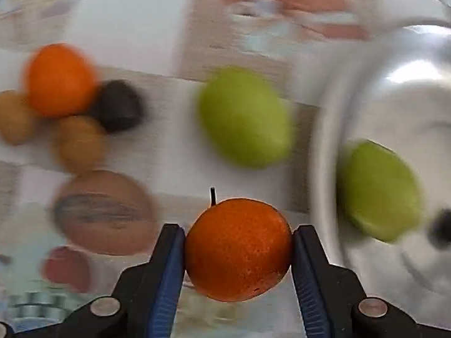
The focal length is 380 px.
### Planning a pinch grasp on the green fruit near <242, 115>: how wide is it, in centimetres? Tell me briefly.
Roughly 5 centimeters.

### Identify whichever of the green fruit near <242, 115> and the metal bowl lies farther from the camera. Tell me briefly.
The metal bowl is the farther one.

### Tell me the distance between the camera and the orange near <239, 247>. [centimetres] Tell me briefly.
Roughly 11 centimeters from the viewpoint.

